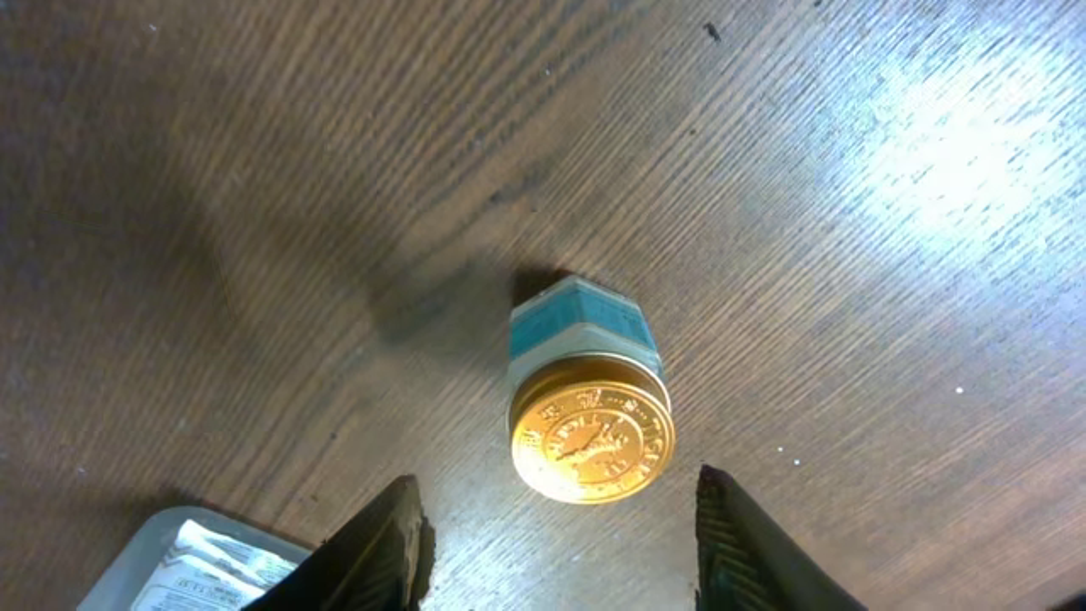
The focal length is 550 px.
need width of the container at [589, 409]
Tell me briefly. 0.03 meters or so.
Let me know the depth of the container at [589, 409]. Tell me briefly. Close to 0.12 meters.
